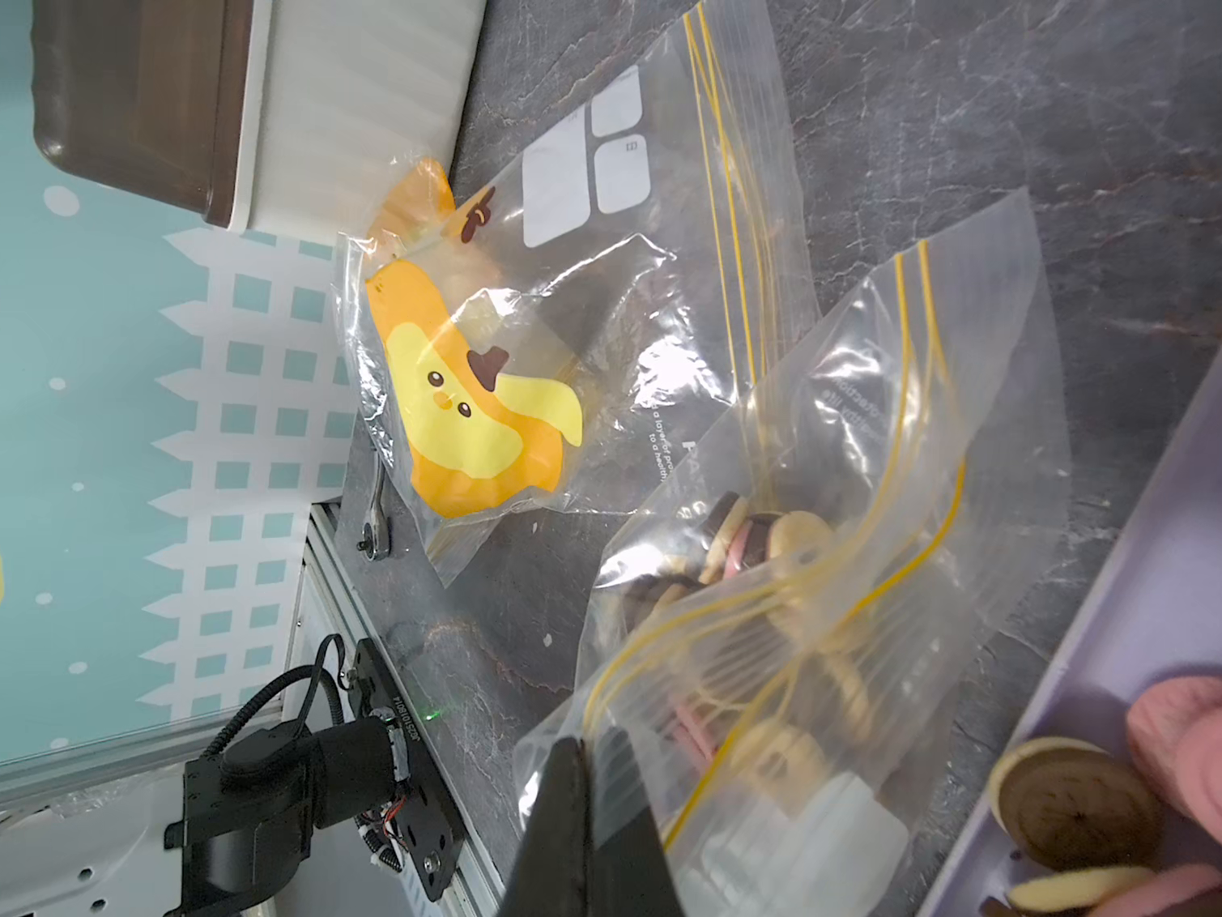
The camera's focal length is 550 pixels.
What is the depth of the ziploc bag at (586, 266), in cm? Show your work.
Real size ≈ 12.7 cm
Edges: (514, 160), (701, 436)
Apparent size = sqrt((701 - 514)^2 + (436 - 160)^2) = 333 px
Depth = focal length * real size / apparent size = 550 * 12.7 / 333 = 21.0 cm
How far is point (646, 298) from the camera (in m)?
0.200
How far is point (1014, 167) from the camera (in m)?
0.155
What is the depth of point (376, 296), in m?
0.260
